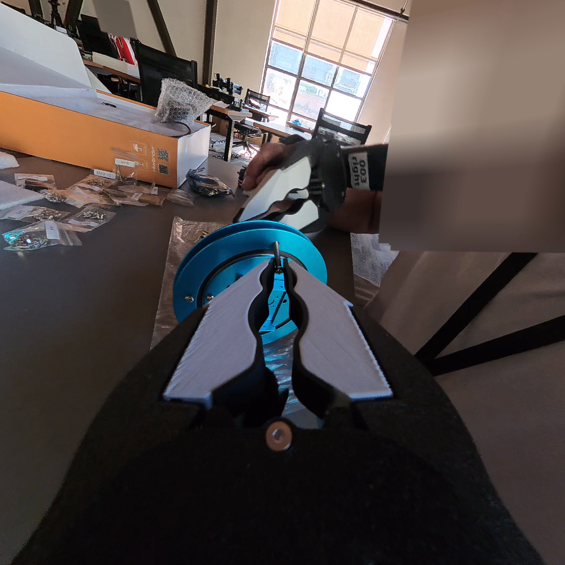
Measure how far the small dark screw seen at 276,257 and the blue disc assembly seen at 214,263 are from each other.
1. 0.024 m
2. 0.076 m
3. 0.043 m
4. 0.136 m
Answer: 3
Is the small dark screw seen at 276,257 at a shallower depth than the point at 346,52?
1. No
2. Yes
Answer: 2
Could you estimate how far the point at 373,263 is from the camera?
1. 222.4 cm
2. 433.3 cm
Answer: 1
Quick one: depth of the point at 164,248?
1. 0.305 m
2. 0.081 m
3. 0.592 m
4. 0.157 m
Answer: 1
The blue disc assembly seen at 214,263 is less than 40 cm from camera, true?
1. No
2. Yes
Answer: 2
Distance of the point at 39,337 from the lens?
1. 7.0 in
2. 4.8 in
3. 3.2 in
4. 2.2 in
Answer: 1
